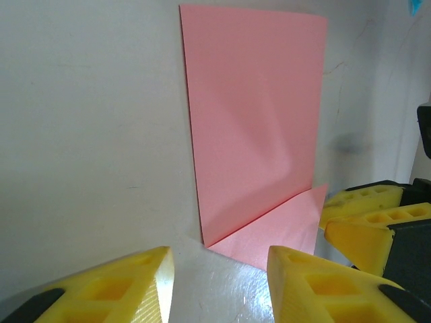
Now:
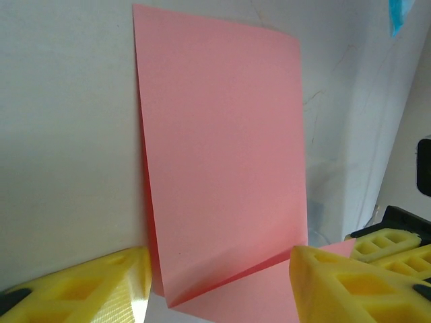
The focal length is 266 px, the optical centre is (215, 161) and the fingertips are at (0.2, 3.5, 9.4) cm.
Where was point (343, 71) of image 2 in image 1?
[364, 45]
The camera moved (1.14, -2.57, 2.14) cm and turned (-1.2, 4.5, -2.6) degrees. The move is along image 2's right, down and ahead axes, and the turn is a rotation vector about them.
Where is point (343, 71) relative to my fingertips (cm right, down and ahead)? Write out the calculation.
In image 1: (364, 45)
Lens distortion: small
With the camera's turn undone = (364, 45) rotated by (1.2, -4.5, 2.6) degrees = (344, 49)
Shift in y = 49 - 71 = -22 px
Pixels from centre = 49 - 161 = -112 px
Depth = (focal length * move down - pixels from centre * move ahead) / shift = (266 * (-2.57) - (-112) * 2.14) / (-22) = (-683.62 - (-239.68)) / (-22) = -443.94 / (-22) = 20.2 cm
Right of the camera = (x - centre x) * depth / focal length = (343 - 215) * 20.2 / 266 = 9.7 cm
Down from the camera = (y - centre y) * depth / focal length = (71 - 161) * 20.2 / 266 = -6.8 cm
Offset = (right, down, depth) - fingertips = (9.7, -6.8, 20.2) - (0.2, 3.5, 9.4) = (9.5, -10.3, 10.8) cm
Would the fingertips close on that exact spot? no
